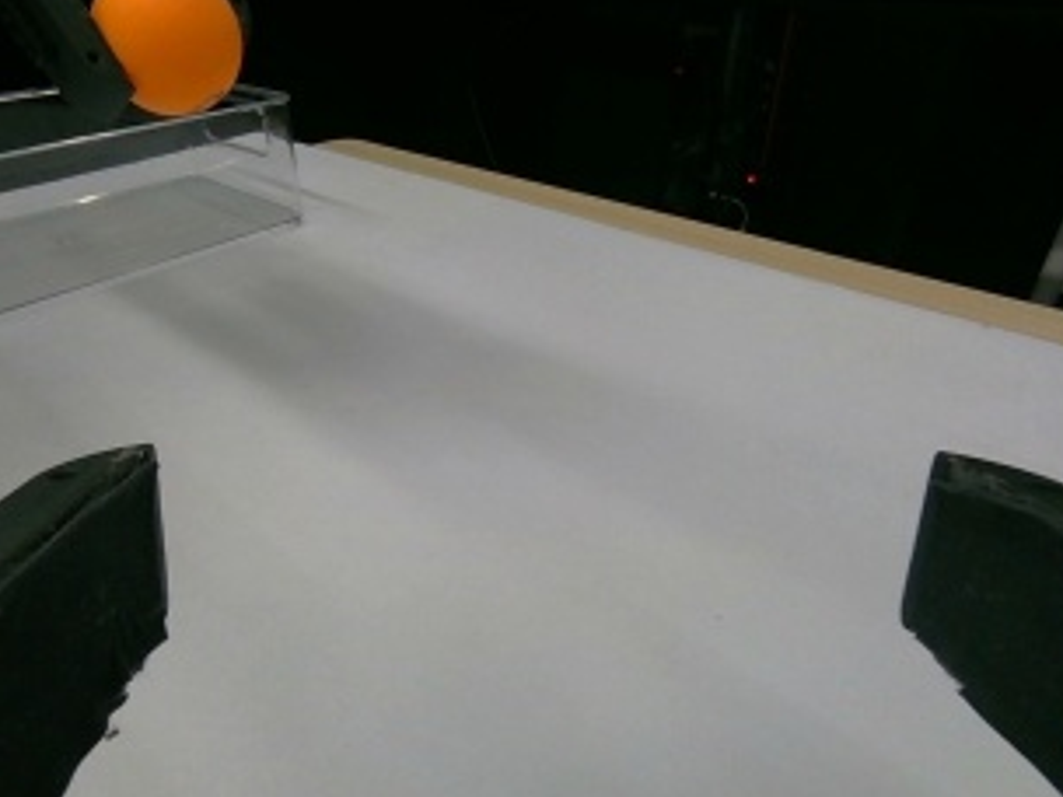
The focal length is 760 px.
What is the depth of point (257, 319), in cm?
37.8
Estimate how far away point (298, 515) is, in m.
0.254
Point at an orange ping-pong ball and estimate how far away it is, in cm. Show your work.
Location: (173, 33)
Edges: (117, 54), (239, 54)
Span in the image = 239 − 117 = 122 px
Real span ≈ 3.2 cm
Distance from the camera = focal length × real span ÷ span in the image = 760 × 3.2 ÷ 122 = 19.9 cm
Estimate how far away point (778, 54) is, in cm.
150.4
